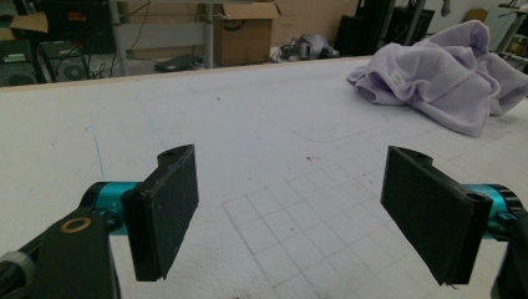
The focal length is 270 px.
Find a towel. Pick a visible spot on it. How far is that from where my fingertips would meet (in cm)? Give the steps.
Where the fingertips would meet: at (287, 167), depth ≈ 11.4 cm
Towel: at (443, 77), depth ≈ 36.4 cm
Ahead = object depth - fingertip depth = 36.4 - 11.4 = 25.0 cm
Right of the fingertips ≈ 23.4 cm
Down from the fingertips ≈ -10.5 cm
Distance = √(ahead² + right² + down²) = √(25.0² + 23.4² + (-10.5)²) = 35.8 cm
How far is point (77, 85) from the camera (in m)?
0.34
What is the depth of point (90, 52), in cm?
207.4
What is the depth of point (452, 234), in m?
0.07
